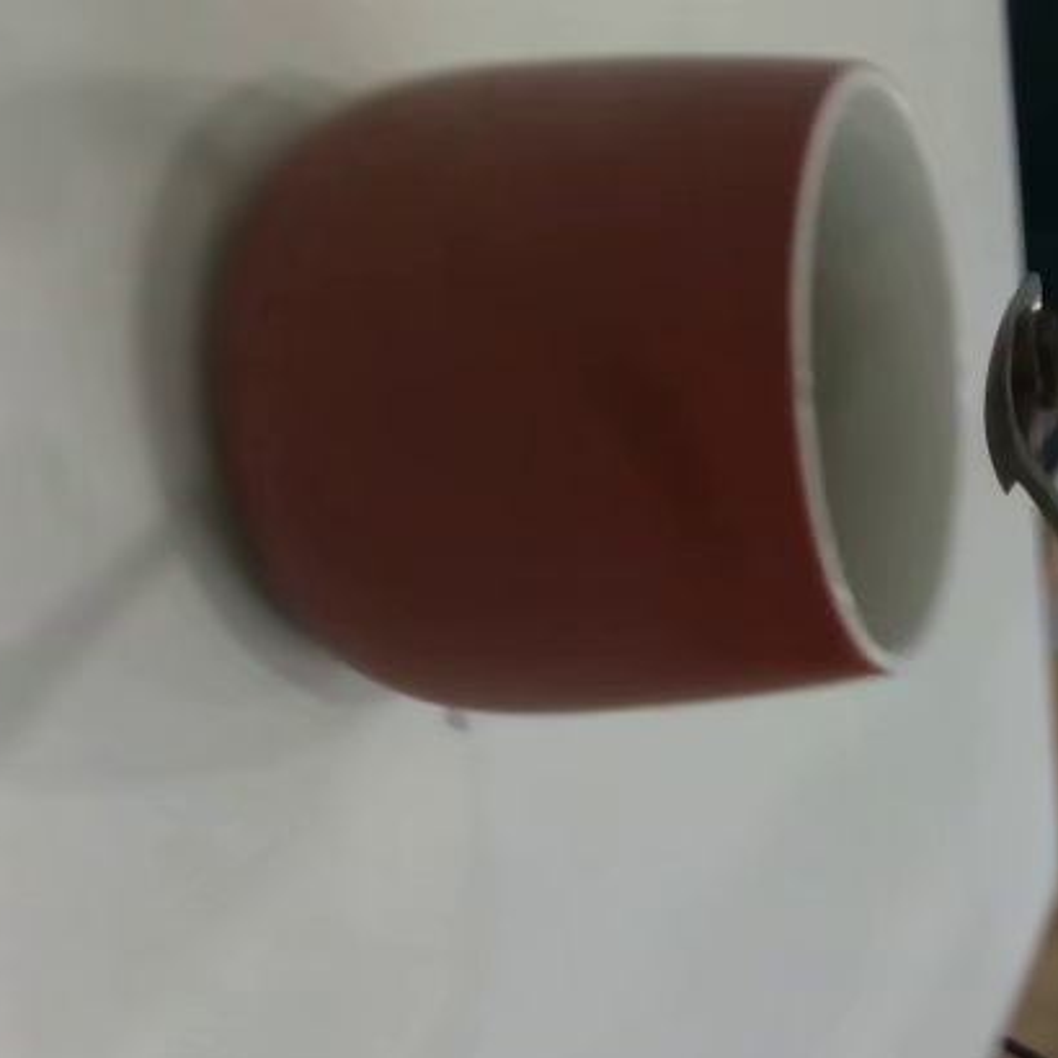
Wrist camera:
1. How much distance separates the camera from the red cup, in cm? Digits only.
18.8
2. Quick check: width of the red cup, in cm? Digits only.
10.7
